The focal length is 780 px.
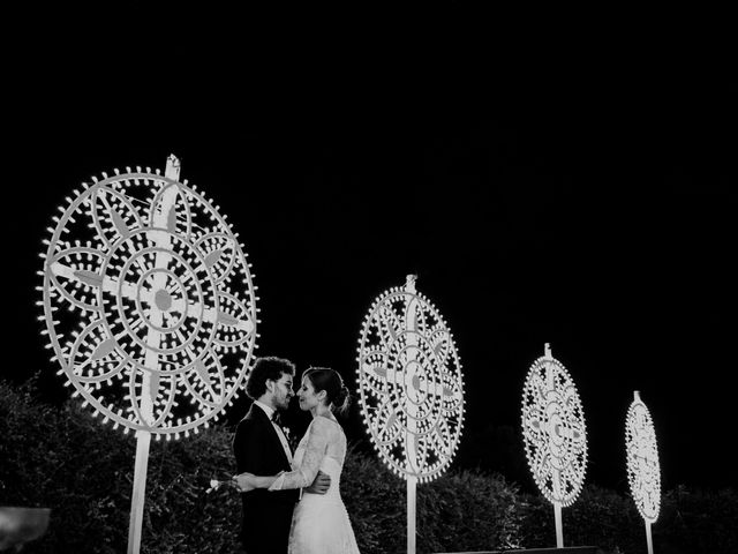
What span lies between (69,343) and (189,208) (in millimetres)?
1239

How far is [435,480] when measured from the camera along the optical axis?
982 centimetres

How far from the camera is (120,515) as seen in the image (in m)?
5.92

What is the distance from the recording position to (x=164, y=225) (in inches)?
197

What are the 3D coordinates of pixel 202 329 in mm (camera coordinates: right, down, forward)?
(-1067, 336, 5027)

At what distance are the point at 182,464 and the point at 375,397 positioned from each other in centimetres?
189

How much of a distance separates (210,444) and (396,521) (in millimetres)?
2989

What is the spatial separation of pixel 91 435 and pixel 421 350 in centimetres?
338

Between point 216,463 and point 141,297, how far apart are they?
265 centimetres

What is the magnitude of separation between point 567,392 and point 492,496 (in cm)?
198

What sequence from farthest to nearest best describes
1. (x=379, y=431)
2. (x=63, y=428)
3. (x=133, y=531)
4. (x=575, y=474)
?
(x=575, y=474), (x=379, y=431), (x=63, y=428), (x=133, y=531)

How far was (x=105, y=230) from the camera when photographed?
4734mm

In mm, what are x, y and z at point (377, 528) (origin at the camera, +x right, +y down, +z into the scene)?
(93, 2707, 8469)

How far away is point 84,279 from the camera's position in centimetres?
444

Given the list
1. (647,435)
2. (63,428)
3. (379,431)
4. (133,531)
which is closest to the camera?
(133,531)

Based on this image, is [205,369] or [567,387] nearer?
[205,369]

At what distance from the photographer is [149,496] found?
620cm

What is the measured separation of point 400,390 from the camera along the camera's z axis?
7.77 metres

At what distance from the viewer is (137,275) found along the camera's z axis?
4.77m

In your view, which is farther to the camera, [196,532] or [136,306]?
[196,532]

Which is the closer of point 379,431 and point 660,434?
point 379,431

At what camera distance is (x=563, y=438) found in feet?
36.5

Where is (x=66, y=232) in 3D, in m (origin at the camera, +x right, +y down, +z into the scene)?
(-1.72, -0.25, 4.45)
